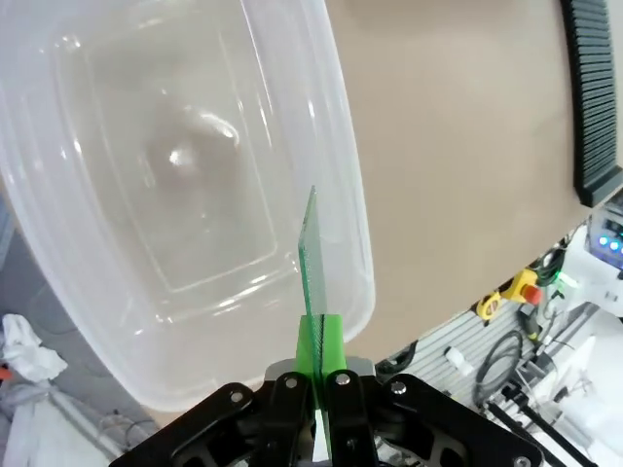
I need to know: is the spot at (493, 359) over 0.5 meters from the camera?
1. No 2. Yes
2.

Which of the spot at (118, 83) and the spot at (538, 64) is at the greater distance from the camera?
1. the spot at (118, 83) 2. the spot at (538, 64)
2.

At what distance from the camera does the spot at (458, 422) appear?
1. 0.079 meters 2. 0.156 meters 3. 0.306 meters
1.

